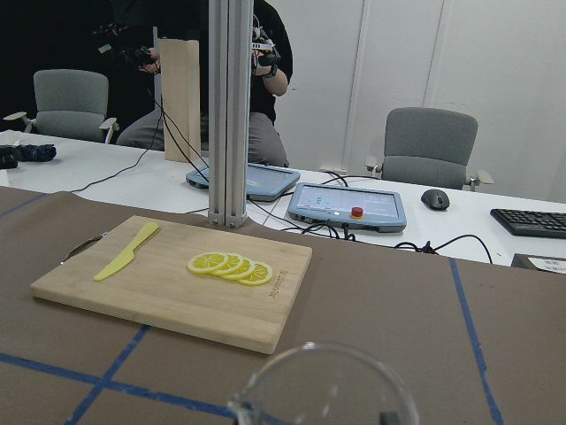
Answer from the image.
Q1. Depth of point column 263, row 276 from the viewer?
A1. About 0.579 meters

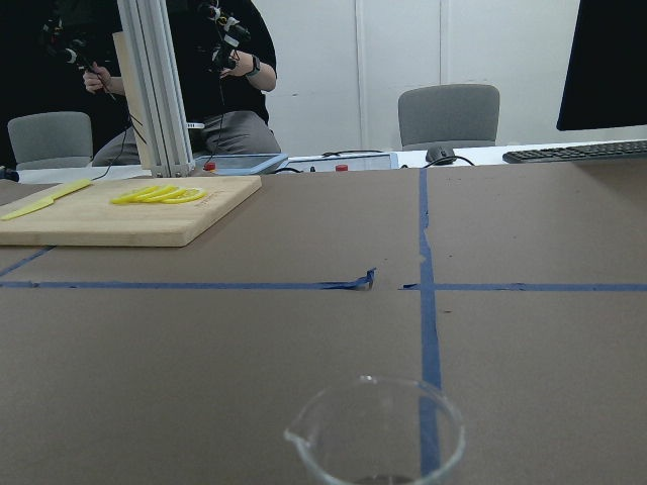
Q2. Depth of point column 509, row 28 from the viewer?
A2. About 2.314 meters

